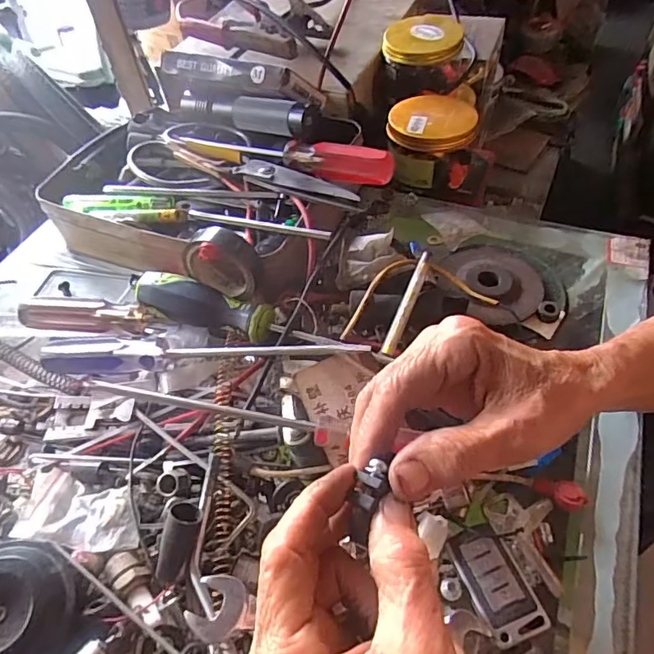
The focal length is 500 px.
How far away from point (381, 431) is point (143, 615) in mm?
166

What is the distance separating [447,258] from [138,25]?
233.8cm

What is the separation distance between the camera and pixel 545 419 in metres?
0.21

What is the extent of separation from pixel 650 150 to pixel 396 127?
1.74 metres

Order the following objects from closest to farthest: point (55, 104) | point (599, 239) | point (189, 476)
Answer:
point (189, 476)
point (599, 239)
point (55, 104)

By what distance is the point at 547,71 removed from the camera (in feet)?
2.81

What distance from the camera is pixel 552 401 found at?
0.22m

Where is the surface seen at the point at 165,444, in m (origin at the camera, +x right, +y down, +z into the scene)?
(-0.104, 0.076, 0.320)

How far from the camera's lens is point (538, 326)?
37.9 centimetres

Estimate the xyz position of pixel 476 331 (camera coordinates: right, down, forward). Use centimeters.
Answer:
(6.8, 0.2, 22.5)

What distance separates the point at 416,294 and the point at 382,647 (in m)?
0.23

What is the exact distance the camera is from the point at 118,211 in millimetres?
411

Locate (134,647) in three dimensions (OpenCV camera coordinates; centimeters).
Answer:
(-10.1, 16.8, 26.1)

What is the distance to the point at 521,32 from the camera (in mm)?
855

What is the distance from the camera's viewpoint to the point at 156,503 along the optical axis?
0.31 metres

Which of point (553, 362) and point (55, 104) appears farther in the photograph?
point (55, 104)

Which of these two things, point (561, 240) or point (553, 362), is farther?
point (561, 240)

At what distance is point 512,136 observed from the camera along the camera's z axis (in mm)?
733

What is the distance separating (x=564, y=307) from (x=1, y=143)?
2190mm

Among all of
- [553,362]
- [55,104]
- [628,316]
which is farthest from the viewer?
[55,104]

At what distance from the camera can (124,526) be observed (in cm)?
29.0

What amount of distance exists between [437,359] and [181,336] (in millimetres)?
221

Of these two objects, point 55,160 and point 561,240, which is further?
point 55,160
